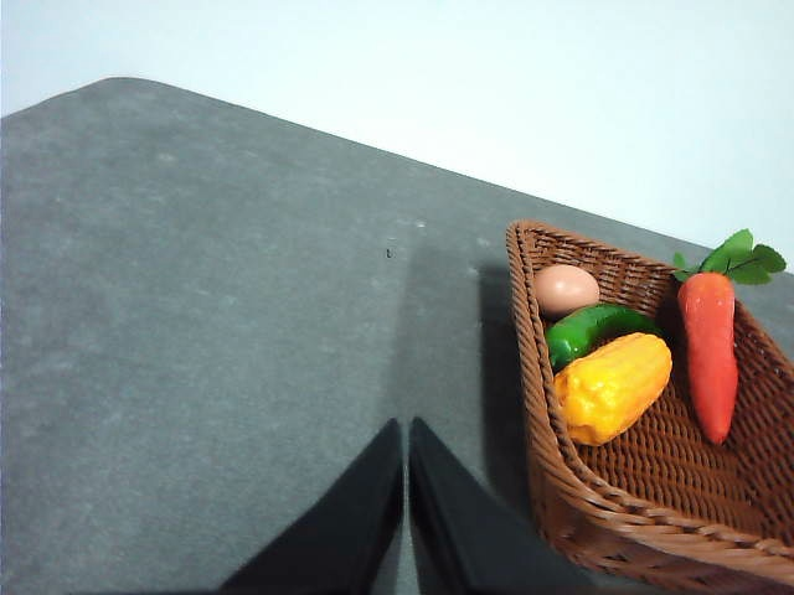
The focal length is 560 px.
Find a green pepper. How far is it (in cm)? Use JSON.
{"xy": [577, 334], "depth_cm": 37.2}
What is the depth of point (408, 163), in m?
0.71
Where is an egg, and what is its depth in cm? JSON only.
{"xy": [566, 288], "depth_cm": 42.2}
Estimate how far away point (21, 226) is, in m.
0.36
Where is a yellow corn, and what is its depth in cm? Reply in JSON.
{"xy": [604, 389], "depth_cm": 29.4}
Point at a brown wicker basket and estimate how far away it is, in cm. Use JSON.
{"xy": [638, 532], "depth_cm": 21.1}
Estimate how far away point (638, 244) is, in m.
0.70
